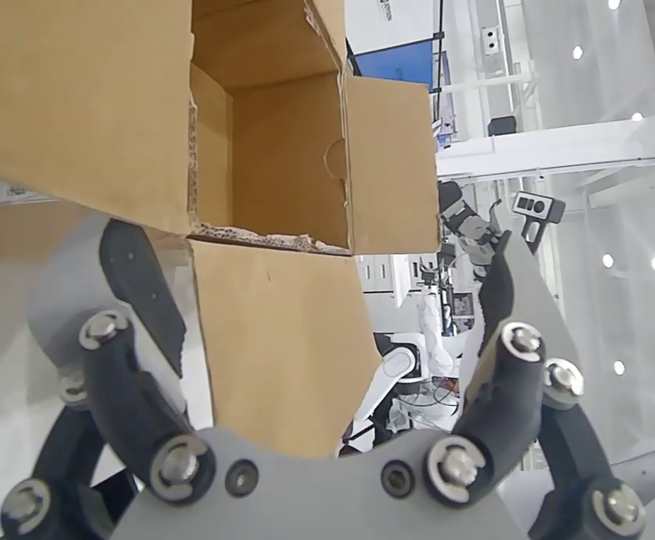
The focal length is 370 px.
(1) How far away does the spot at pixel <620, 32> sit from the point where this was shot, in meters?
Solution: 4.345 m
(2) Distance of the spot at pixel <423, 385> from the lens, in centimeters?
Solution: 225.2 cm
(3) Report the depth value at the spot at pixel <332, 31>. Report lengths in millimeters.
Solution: 369 mm
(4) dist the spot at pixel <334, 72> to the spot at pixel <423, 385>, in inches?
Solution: 83.2 in
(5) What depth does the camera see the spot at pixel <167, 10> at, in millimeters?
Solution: 121 mm
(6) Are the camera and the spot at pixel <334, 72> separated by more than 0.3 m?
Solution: Yes
